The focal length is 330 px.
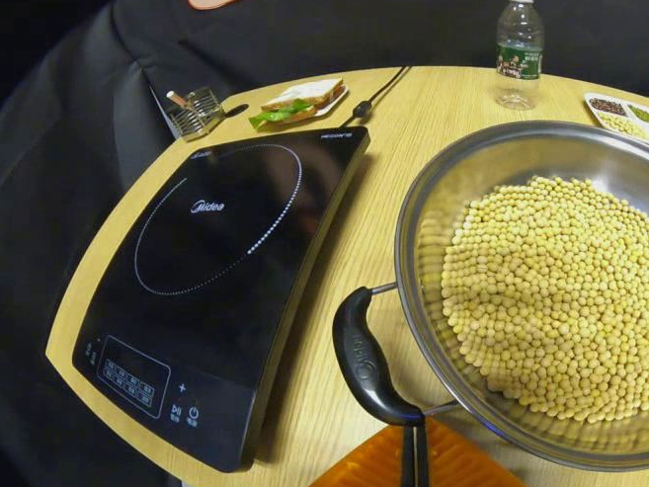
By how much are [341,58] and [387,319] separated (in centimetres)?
65.4

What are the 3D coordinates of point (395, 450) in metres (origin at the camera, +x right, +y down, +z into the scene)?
(0.022, 0.091, 0.096)

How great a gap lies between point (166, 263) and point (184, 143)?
42.1cm

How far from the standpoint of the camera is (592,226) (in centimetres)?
18.5

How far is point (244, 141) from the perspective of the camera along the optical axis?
355mm

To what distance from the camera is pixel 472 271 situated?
0.20 meters

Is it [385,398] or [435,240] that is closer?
[385,398]

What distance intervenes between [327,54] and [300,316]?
2.118 ft

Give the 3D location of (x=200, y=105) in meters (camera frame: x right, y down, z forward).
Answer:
(-0.251, -0.295, 0.510)

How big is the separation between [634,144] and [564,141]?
0.07 meters

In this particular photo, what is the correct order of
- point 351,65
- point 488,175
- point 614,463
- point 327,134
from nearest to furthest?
1. point 614,463
2. point 488,175
3. point 327,134
4. point 351,65

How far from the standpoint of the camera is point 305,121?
1.490 feet

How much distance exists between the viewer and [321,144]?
11.73 inches

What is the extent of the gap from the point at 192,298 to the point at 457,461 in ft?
0.68

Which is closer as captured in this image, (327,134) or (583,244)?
(583,244)

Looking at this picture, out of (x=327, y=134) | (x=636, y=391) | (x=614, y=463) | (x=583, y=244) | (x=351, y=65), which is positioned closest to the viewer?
(x=614, y=463)

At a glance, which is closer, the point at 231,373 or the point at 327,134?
the point at 231,373

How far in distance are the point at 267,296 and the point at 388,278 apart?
0.307ft

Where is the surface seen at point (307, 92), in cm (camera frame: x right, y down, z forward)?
(-4.2, -26.8, 44.6)

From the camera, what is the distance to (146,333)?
0.22m

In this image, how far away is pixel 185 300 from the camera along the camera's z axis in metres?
0.22

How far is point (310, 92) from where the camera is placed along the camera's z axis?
1.450 feet

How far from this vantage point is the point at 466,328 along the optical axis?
0.567ft
